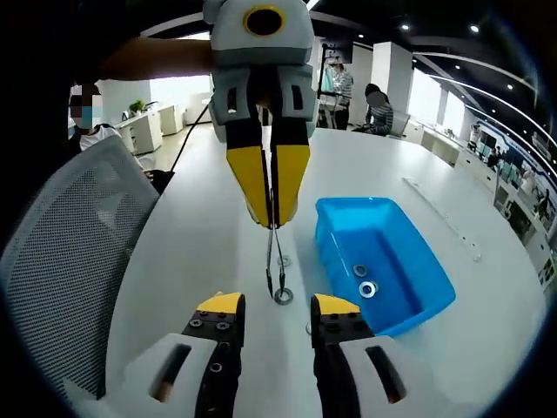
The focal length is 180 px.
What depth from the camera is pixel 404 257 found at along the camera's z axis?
0.194 m

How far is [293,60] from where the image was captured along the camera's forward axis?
0.109m

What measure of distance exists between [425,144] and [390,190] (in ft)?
9.735

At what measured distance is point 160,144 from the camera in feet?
9.075

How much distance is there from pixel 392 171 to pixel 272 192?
46.4 cm

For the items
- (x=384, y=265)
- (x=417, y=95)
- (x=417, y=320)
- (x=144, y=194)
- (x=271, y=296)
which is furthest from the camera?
(x=417, y=95)

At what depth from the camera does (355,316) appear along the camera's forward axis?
0.244 feet

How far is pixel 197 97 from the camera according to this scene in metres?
3.336

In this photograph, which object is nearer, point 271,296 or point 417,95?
point 271,296

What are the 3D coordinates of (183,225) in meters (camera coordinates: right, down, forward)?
(-0.143, 0.019, 0.245)

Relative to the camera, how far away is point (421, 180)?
41.8 centimetres

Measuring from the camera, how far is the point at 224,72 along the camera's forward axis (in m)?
0.108

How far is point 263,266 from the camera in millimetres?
202

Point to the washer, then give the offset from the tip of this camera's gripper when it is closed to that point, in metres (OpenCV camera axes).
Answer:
(285,296), offset (0.001, 0.023, 0.048)

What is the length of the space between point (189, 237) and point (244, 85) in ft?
0.652

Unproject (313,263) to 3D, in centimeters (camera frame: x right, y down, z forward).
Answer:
(3.9, 5.9, 20.7)

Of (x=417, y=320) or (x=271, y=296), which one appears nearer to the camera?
(x=417, y=320)

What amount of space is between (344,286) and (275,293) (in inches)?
2.73
